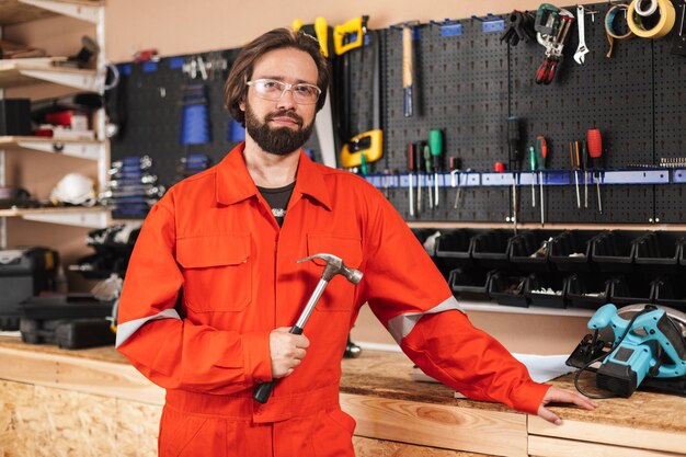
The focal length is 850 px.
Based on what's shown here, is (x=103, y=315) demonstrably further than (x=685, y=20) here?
Yes

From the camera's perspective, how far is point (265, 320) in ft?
6.95

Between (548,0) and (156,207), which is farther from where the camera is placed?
(548,0)

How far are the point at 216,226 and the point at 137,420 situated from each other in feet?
4.21

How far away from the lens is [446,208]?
3.46 metres

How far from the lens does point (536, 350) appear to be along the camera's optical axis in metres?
3.33

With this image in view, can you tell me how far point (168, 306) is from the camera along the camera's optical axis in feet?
6.92

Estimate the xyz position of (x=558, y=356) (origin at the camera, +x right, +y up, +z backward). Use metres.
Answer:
(0.74, -0.44, -2.90)

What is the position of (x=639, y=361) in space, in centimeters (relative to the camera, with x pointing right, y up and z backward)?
(84, -38, -241)

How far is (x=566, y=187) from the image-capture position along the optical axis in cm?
317

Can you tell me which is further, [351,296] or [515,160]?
[515,160]

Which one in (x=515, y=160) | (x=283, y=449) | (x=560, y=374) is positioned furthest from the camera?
(x=515, y=160)

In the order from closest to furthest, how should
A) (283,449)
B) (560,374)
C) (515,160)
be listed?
(283,449)
(560,374)
(515,160)

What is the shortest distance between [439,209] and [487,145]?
0.33 metres

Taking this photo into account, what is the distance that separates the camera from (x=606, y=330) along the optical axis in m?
2.61

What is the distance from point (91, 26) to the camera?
4590 millimetres

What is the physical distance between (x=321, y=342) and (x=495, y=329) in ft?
4.67

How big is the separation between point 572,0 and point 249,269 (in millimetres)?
1741

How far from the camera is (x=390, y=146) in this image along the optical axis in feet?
11.8

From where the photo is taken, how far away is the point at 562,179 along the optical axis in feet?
10.4

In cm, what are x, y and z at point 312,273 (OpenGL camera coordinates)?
(-8, -12, -217)

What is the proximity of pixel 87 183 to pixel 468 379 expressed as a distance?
113 inches

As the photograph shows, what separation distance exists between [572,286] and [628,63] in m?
0.84
